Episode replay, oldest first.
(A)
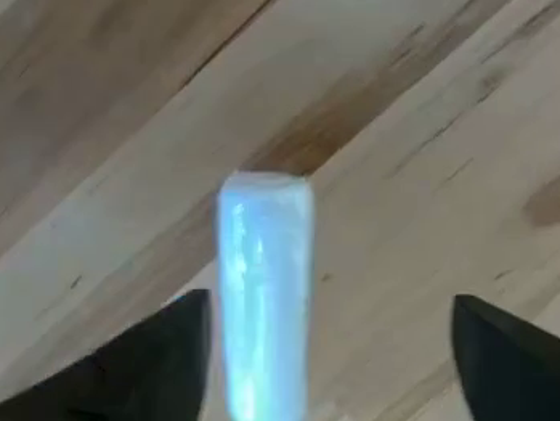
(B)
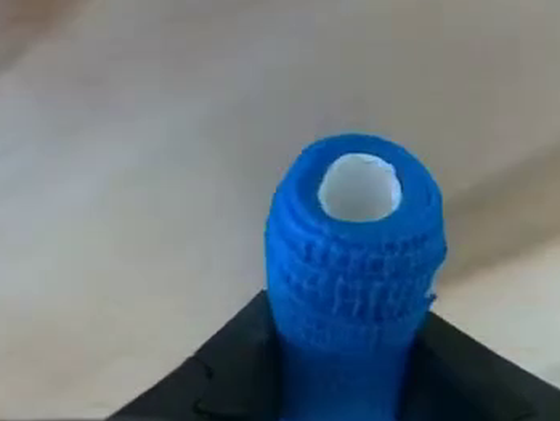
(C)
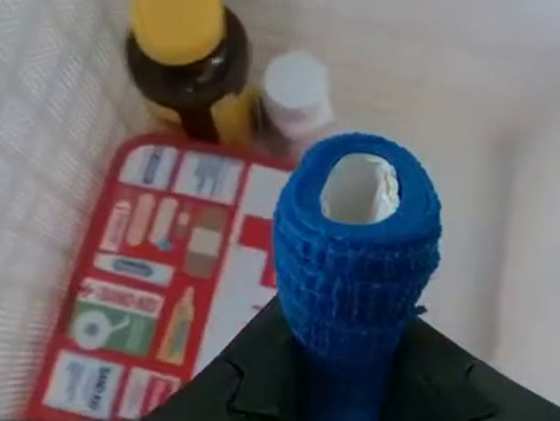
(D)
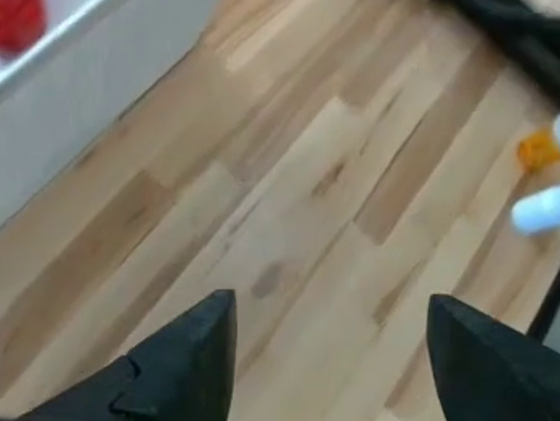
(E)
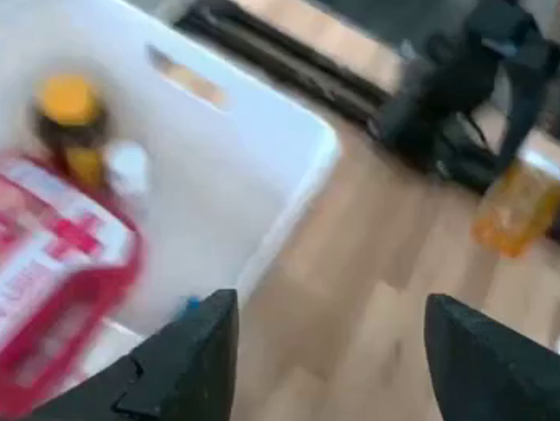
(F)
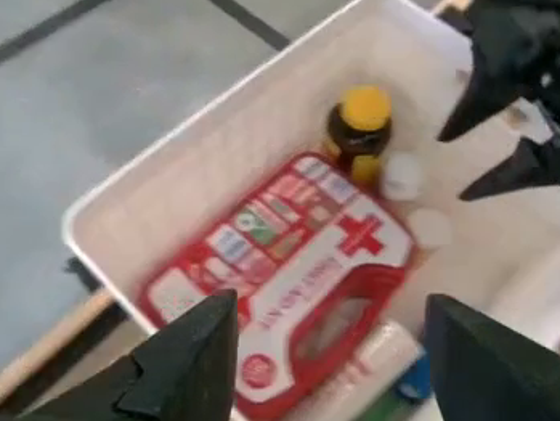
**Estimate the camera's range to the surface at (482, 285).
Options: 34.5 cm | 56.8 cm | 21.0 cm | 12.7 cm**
56.8 cm

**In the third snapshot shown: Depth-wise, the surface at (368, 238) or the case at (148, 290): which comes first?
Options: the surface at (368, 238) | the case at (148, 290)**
the surface at (368, 238)

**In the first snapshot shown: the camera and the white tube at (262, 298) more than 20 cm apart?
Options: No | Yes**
No

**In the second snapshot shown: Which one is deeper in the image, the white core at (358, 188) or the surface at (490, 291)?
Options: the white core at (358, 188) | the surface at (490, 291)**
the surface at (490, 291)

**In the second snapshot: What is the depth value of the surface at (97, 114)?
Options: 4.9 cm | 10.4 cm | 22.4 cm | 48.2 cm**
10.4 cm

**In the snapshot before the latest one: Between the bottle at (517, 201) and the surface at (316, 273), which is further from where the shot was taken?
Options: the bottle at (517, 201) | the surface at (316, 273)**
the surface at (316, 273)

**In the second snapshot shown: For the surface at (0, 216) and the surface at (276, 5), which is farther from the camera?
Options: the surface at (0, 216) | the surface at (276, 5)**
the surface at (0, 216)

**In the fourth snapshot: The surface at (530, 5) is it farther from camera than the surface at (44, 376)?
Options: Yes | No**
Yes

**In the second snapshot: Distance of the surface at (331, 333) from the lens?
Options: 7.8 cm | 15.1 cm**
7.8 cm

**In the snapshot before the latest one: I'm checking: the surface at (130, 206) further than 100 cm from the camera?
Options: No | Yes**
No

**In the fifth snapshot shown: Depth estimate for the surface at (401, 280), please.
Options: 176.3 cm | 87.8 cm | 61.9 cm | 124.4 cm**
61.9 cm

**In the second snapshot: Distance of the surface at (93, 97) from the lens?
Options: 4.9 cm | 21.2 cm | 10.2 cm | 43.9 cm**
10.2 cm

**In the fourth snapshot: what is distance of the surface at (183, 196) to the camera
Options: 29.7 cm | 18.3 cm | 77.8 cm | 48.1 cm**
48.1 cm

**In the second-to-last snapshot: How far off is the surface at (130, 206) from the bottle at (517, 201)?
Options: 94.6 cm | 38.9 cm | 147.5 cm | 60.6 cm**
38.9 cm

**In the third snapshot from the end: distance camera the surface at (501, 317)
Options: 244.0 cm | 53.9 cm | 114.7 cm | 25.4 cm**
53.9 cm

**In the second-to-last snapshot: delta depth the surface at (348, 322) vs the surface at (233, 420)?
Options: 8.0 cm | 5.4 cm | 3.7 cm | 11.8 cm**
8.0 cm

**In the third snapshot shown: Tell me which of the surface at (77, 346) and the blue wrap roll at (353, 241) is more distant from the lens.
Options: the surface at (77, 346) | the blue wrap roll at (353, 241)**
the surface at (77, 346)

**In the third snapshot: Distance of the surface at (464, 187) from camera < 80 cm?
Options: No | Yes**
Yes

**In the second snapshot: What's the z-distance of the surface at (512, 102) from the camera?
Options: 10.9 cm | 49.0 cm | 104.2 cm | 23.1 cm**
10.9 cm

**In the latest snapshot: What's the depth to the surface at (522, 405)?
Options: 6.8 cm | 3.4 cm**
6.8 cm

